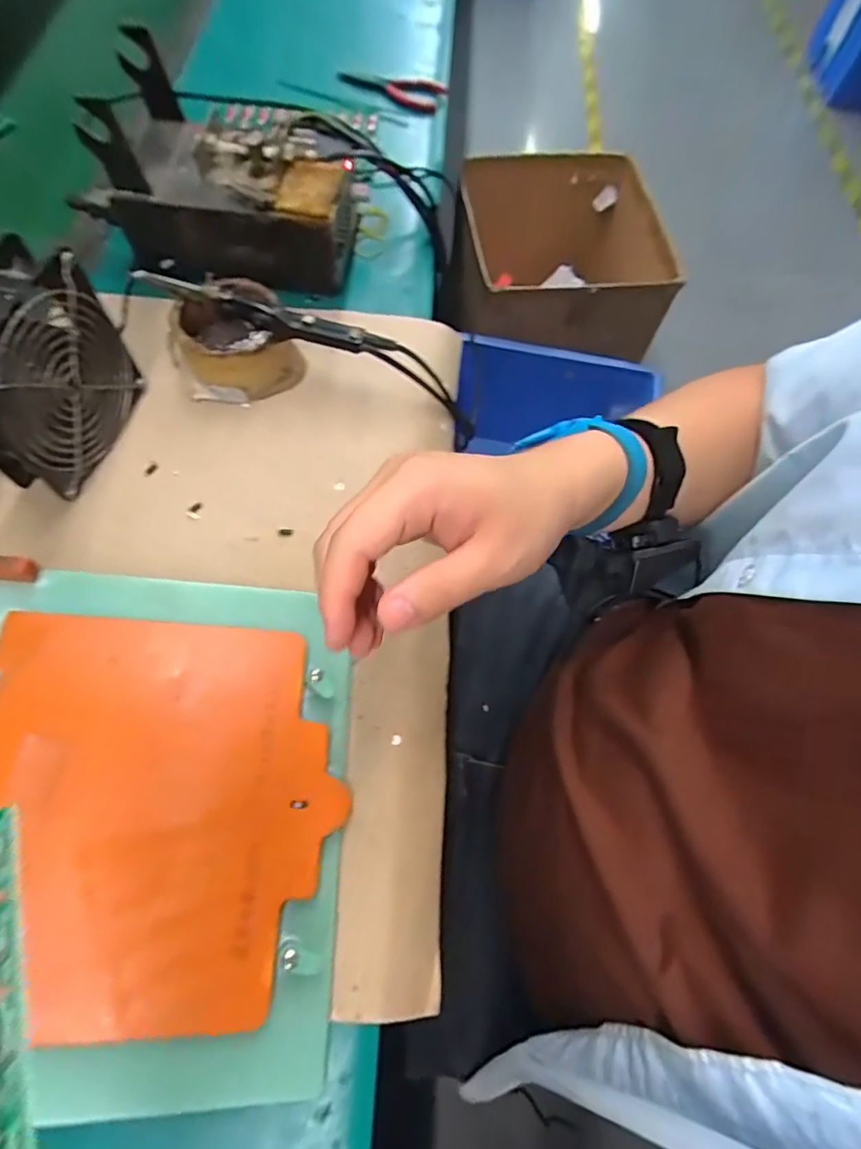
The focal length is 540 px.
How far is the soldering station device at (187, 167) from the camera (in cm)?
45.9
